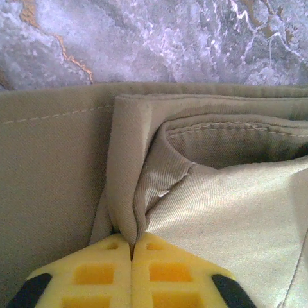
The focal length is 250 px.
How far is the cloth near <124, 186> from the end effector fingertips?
It's 1 in.
